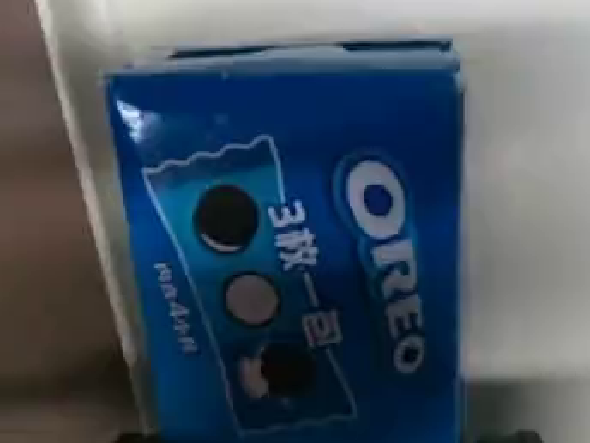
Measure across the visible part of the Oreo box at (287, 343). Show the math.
Physical size ≈ 5.8 cm
Edges: (148, 343), (457, 343)
Size in the image = 457 − 148 = 309 px
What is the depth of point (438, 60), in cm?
11.0
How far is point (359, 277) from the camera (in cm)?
11.6
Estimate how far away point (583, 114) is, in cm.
15.8
